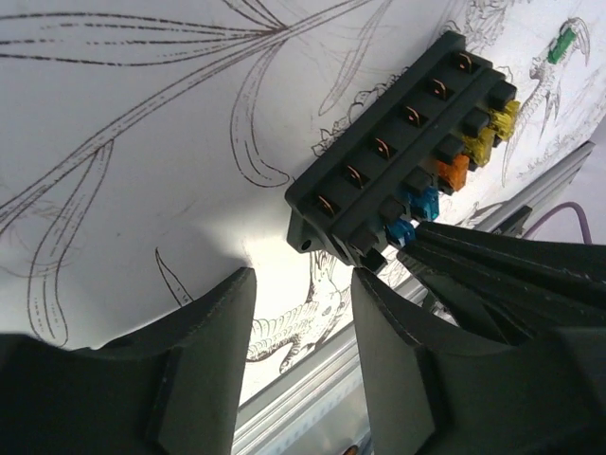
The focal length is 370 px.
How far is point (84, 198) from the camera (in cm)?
8.9
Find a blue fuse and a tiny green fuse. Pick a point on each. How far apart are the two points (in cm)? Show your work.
Blue fuse: at (401, 231), depth ~ 14.3 cm
Tiny green fuse: at (566, 37), depth ~ 22.8 cm
Difference in the image plane ~ 17.4 cm
Depth difference = 22.8 - 14.3 = 8.5 cm
Distance = sqrt(difference in the image plane**2 + depth difference**2) = sqrt(17.4**2 + 8.5**2) = 19.4 cm
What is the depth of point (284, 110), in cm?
11.4
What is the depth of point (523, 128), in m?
0.283
